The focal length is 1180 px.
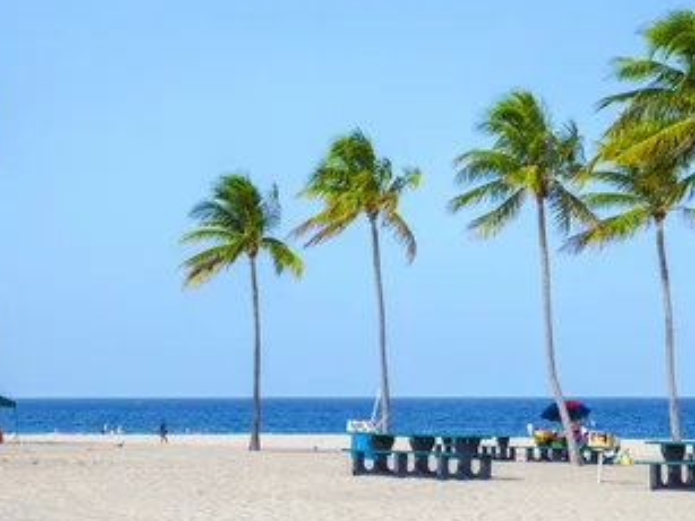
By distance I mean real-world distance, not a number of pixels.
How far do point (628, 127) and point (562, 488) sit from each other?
27.8 ft

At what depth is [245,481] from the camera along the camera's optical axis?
22822mm

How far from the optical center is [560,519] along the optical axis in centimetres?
1624

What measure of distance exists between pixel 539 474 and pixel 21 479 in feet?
36.7

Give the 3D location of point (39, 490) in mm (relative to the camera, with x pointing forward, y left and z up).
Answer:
(19303, 4970, -3699)

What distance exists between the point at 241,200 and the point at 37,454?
10.2 metres

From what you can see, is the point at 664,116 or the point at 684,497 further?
the point at 664,116

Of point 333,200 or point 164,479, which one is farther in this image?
point 333,200

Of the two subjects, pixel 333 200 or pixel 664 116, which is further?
pixel 333 200

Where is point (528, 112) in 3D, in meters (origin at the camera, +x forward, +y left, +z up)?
(29.73, -4.56, 3.74)

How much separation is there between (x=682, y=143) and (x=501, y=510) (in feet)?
36.3

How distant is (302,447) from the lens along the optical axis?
4414 centimetres

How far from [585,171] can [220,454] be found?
14.3 meters

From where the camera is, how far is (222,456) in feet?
110

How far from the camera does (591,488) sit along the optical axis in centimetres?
2226

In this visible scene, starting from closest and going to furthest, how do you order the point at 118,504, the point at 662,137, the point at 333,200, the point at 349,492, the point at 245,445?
1. the point at 118,504
2. the point at 349,492
3. the point at 662,137
4. the point at 333,200
5. the point at 245,445

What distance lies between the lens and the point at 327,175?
119ft

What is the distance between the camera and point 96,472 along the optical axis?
2458 cm

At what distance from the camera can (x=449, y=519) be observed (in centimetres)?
1610

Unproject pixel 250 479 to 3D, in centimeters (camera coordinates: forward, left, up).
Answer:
(2352, 191, -428)

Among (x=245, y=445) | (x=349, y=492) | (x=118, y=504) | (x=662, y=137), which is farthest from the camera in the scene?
(x=245, y=445)

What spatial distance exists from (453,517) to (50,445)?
2989 cm

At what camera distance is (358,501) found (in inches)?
740
